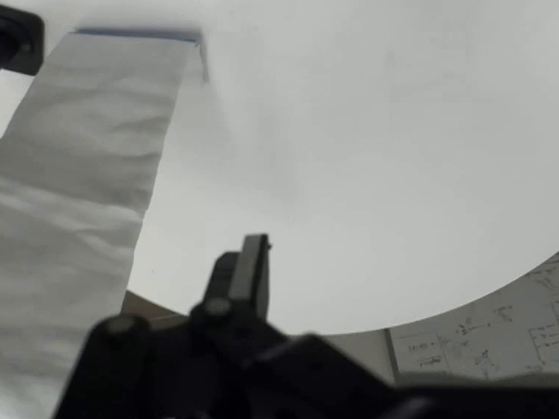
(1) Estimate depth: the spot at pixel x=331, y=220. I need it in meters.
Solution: 0.825
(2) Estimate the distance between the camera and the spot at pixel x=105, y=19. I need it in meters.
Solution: 0.628
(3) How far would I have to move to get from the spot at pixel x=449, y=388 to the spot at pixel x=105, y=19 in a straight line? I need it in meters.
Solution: 0.631
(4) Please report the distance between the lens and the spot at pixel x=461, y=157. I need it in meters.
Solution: 0.744
